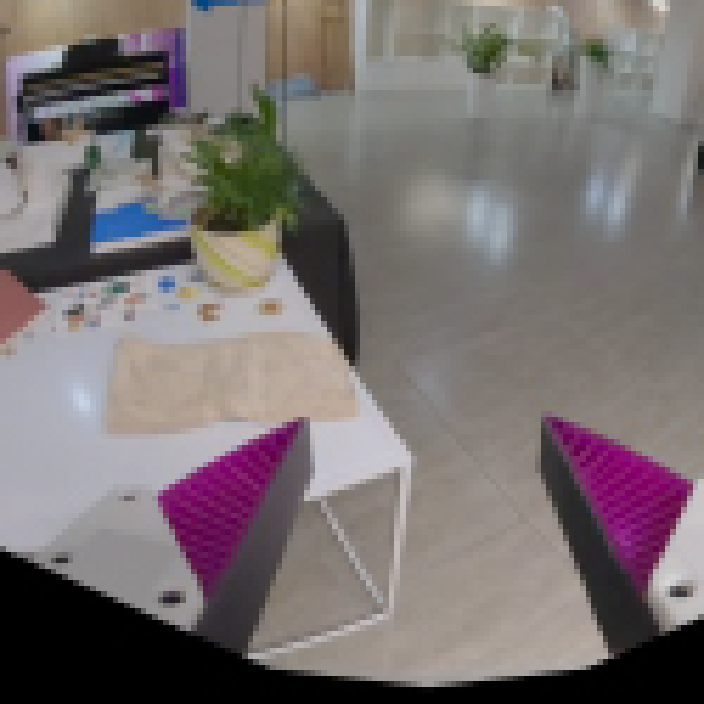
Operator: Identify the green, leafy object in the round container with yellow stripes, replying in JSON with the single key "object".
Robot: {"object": "potted plant"}
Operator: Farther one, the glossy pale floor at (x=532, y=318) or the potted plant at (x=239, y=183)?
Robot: the glossy pale floor
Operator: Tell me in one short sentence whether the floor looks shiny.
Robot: Yes, the floor looks shiny and reflects the lights.
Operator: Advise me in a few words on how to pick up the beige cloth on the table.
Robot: Pinch an edge and lift gently.
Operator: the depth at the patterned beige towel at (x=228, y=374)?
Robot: about 75 centimetres
